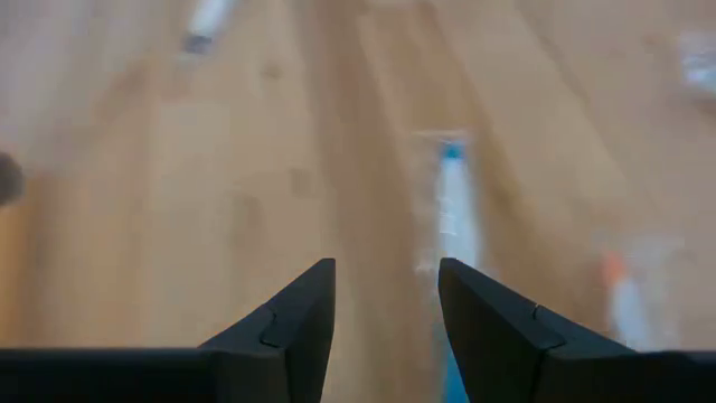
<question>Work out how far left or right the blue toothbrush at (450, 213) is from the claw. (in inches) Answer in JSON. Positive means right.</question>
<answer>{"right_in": 1.1}</answer>
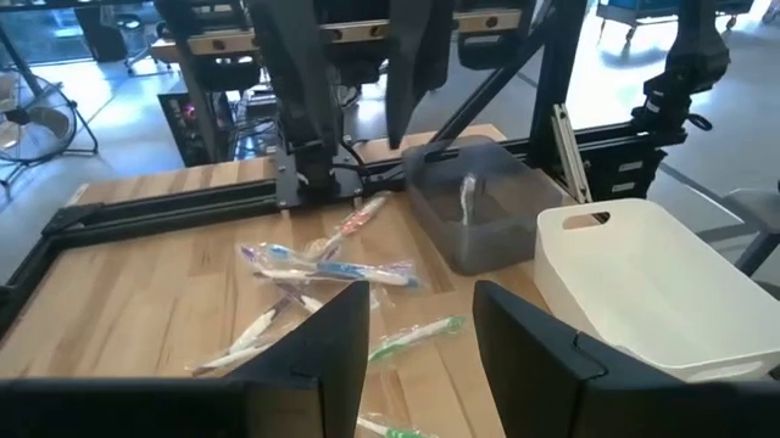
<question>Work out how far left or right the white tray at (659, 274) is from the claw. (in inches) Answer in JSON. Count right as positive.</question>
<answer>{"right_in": 10.7}</answer>
